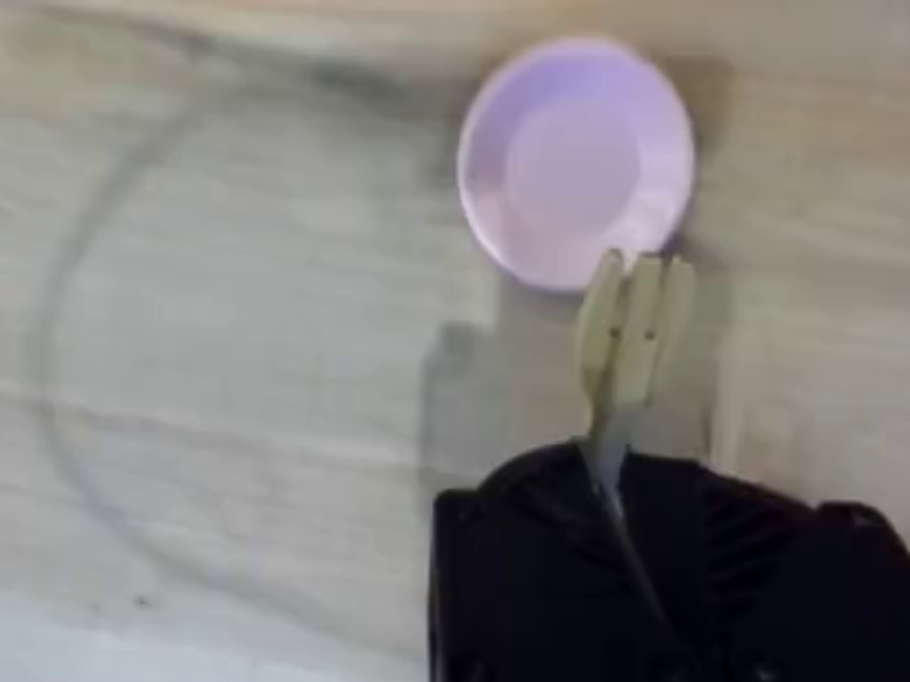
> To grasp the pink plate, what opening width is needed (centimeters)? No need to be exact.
8 centimeters
